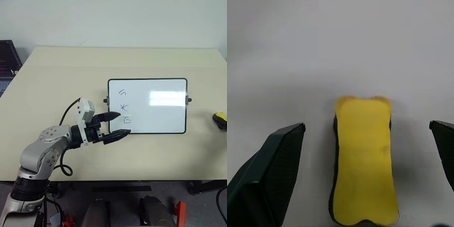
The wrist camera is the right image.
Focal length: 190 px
<question>When you look at this photo, can you tell me which of the two, the small bright yellow eraser block near (363,159) or the surface at (261,214), is positioned farther away from the camera that took it?</question>
<answer>the small bright yellow eraser block near (363,159)</answer>
<question>Based on this photo, what's the distance between the surface at (261,214) and the surface at (333,208)?</question>
<answer>5 cm</answer>
<question>What's the distance from my viewpoint to the surface at (403,150)?</question>
<answer>12 cm</answer>
<question>Need depth of the surface at (340,114) from the camera.</question>
<answer>12 cm</answer>
